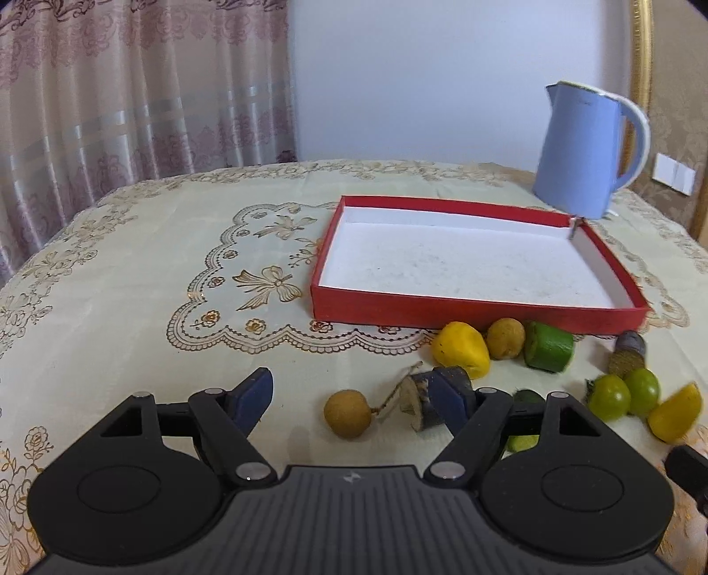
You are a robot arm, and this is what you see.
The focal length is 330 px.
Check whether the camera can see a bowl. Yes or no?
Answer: No
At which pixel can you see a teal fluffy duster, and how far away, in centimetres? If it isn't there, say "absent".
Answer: absent
Where in the image can you see a red tray? If it isn't there, say "absent".
Answer: column 478, row 315
Looking at this photo, what's the depth of the small brown longan near column 348, row 414? Roughly is fine. If it isn't there, say "absent".
Answer: 17 cm
The yellow chunk near column 460, row 350 nearer to the lens than the spot at pixel column 580, row 285? Yes or no? If it isn't there, say "absent".
Answer: Yes
